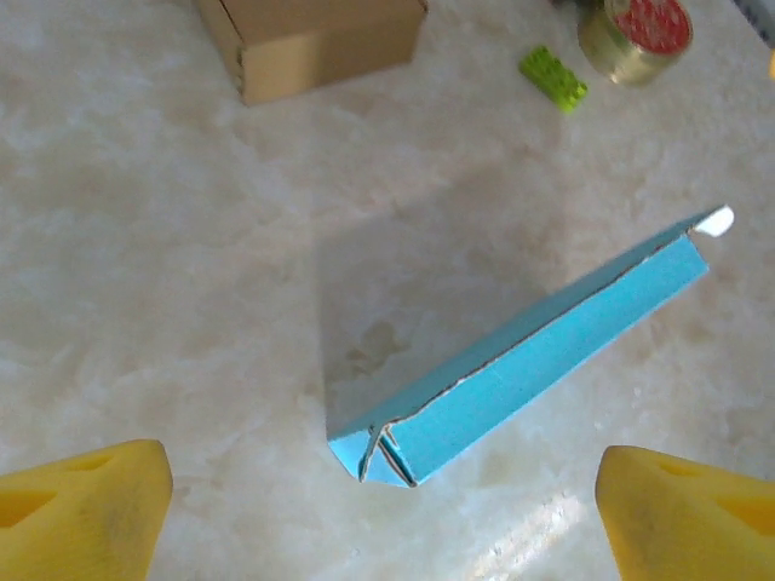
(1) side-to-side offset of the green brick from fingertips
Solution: Right: 0.154 metres.
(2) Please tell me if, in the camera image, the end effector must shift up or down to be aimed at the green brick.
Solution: Up.
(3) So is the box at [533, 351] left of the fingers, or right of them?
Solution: Right.
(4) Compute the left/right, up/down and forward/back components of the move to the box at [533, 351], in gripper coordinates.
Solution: Right: 0.065 metres, down: 0.040 metres, forward: 0.105 metres.
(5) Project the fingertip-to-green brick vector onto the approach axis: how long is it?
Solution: Approximately 0.403 metres.
